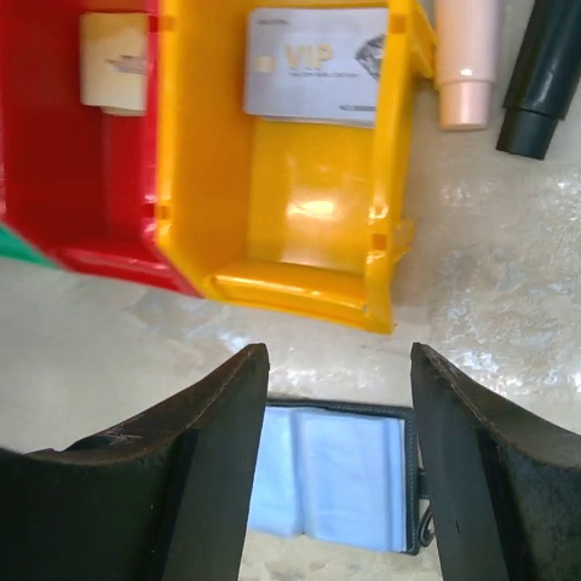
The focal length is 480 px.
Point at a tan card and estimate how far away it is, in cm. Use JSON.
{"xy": [114, 59], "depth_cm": 29.4}
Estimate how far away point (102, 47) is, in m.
0.295
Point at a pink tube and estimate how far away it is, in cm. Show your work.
Location: (467, 59)
Edge pixels: (436, 65), (495, 65)
Apparent size = 495 - 436 = 59 px
Actual size ≈ 2.9 cm
Depth = focal length · actual size / apparent size = 480 · 2.9 / 59 = 23.6 cm
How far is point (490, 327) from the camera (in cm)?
27.6
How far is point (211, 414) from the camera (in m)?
0.090
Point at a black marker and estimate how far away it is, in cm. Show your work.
Location: (551, 73)
Edge pixels: (516, 61), (578, 84)
Apparent size = √((578 - 516)² + (84 - 61)²) = 66 px
Actual size ≈ 3.0 cm
Depth = focal length · actual size / apparent size = 480 · 3.0 / 66 = 21.8 cm
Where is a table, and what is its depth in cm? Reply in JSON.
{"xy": [339, 362], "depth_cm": 31.2}
